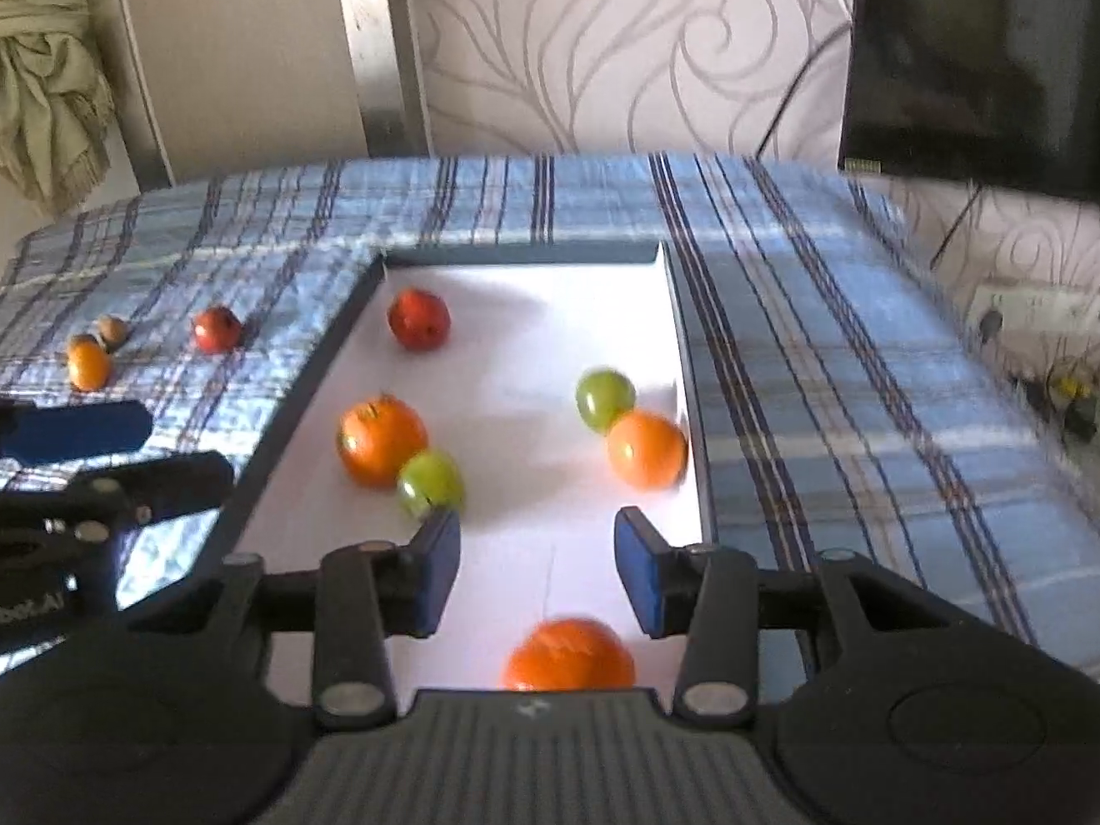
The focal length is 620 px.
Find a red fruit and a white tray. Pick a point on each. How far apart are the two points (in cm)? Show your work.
Red fruit: pixel (420, 318), depth ≈ 32.8 cm
White tray: pixel (527, 292), depth ≈ 36.1 cm
Difference in the image plane ≈ 6.0 cm
Depth difference = 36.1 - 32.8 = 3.3 cm
Straight-line distance = sqrt(difference in the image plane^2 + depth difference^2) = sqrt(6.0^2 + 3.3^2) = 6.8 cm
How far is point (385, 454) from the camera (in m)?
0.248
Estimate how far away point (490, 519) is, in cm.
24.6
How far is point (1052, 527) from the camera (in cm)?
20.0
